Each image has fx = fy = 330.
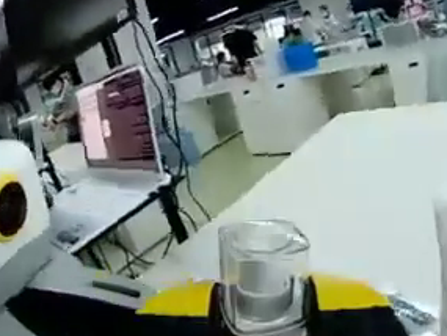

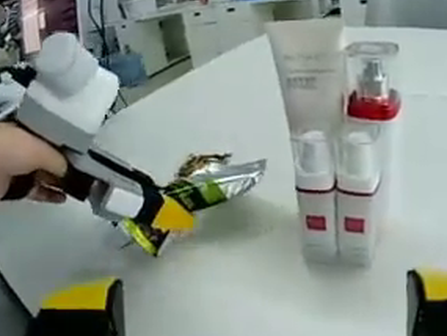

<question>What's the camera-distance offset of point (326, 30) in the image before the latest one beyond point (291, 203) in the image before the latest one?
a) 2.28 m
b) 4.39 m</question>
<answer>b) 4.39 m</answer>
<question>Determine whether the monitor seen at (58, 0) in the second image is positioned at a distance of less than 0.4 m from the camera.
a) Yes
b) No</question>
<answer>b) No</answer>
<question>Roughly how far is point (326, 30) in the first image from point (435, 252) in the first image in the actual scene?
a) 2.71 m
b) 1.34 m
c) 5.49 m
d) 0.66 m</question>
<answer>c) 5.49 m</answer>
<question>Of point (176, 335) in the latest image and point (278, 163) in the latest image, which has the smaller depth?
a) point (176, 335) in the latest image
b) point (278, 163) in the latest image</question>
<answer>a) point (176, 335) in the latest image</answer>
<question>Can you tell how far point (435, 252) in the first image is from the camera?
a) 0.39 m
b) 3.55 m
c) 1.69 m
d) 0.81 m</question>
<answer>a) 0.39 m</answer>
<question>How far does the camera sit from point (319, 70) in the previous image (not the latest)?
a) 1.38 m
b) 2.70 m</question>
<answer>b) 2.70 m</answer>
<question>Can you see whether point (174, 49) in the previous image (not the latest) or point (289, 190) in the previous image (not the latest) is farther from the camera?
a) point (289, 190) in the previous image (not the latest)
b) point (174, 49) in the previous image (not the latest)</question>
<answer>b) point (174, 49) in the previous image (not the latest)</answer>
